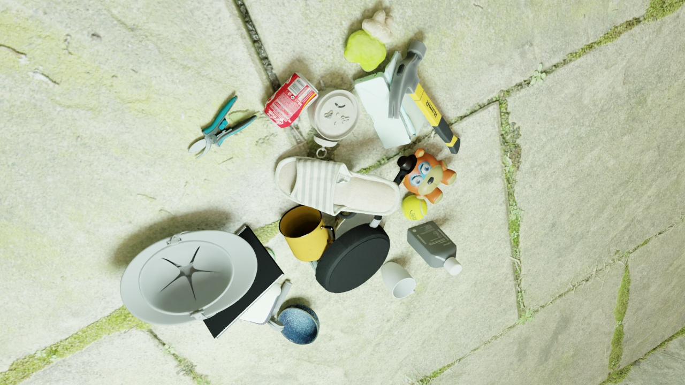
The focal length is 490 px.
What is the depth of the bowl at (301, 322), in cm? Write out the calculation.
Edge pixels: (278, 321), (319, 321)
True span ≈ 10.8 cm
Span in the image = 319 − 278 = 41 px
Depth = focal length × true span ÷ span in the image = 490 × 10.8 ÷ 41 = 129.1 cm
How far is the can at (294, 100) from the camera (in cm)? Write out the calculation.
Edge pixels: (308, 81), (271, 120)
True span ≈ 10.5 cm
Span in the image = √((308 − 271)² + (120 − 81)²) = 54 px
Depth = focal length × true span ÷ span in the image = 490 × 10.5 ÷ 54 = 95.3 cm
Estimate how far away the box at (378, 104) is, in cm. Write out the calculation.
Edge pixels: (378, 72), (412, 141)
True span ≈ 16.8 cm
Span in the image = √((412 − 378)² + (141 − 72)²) = 77 px
Depth = focal length × true span ÷ span in the image = 490 × 16.8 ÷ 77 = 106.9 cm
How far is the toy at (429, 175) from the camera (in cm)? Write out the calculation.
Edge pixels: (408, 155), (449, 185)
True span ≈ 12.2 cm
Span in the image = √((449 − 408)² + (185 − 155)²) = 51 px
Depth = focal length × true span ÷ span in the image = 490 × 12.2 ÷ 51 = 117.2 cm
